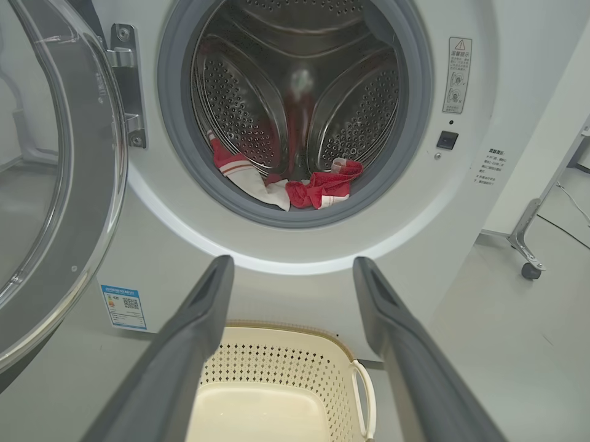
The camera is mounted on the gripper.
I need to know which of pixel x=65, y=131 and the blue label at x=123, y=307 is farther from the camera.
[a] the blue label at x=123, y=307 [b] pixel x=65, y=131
[a] the blue label at x=123, y=307
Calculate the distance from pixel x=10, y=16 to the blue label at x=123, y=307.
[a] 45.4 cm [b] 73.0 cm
[a] 45.4 cm
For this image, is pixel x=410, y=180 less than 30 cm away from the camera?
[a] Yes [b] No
[b] No
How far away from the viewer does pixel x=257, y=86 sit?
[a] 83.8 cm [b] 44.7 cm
[b] 44.7 cm
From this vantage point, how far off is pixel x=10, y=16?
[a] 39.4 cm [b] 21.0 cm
[b] 21.0 cm
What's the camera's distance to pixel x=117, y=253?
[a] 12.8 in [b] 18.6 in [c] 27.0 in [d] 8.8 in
[b] 18.6 in
